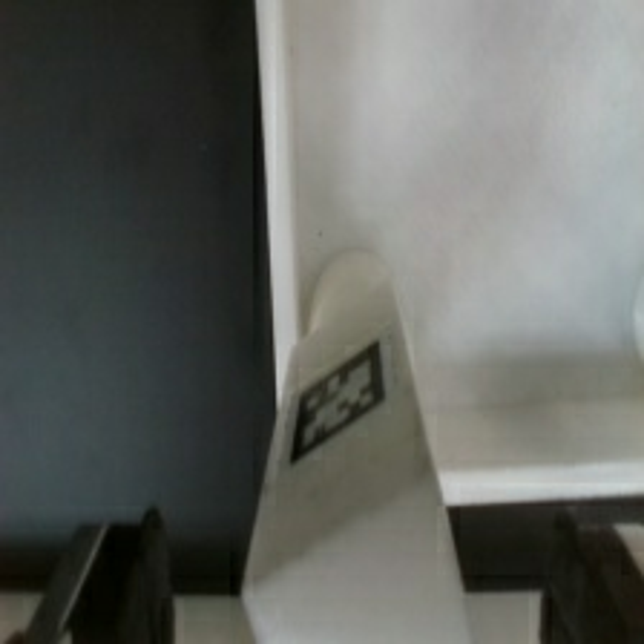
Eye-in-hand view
- Along the viewing direction, how far away is the spot at (107, 357)? Answer in mm.
- Its depth is about 164mm.
- Along the viewing direction, how far away is the spot at (199, 294)? Answer in mm.
- Its depth is about 160mm.
- Along the viewing direction, how far away is the spot at (102, 464)? Answer in mm.
- Its depth is about 172mm.
- Along the viewing direction, how far away is the spot at (334, 44)? Answer in mm.
- Its depth is about 145mm.
